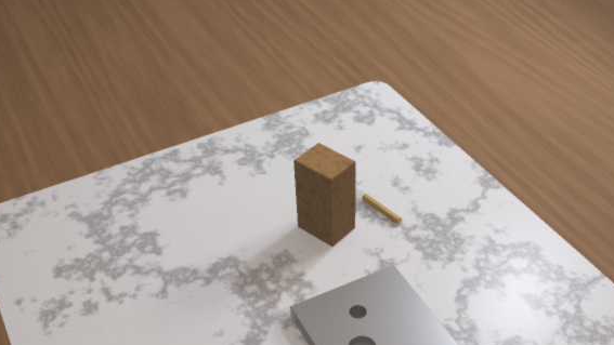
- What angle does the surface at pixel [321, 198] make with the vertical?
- About 0°
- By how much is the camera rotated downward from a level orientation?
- About 39°
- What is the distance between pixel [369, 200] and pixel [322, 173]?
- About 9 cm
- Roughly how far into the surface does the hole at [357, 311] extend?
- About 1 cm
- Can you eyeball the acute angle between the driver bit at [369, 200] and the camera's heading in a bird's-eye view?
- About 39°
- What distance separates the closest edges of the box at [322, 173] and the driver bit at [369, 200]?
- About 3 cm
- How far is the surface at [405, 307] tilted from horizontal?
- About 0°
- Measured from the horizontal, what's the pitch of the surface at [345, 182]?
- About 90°
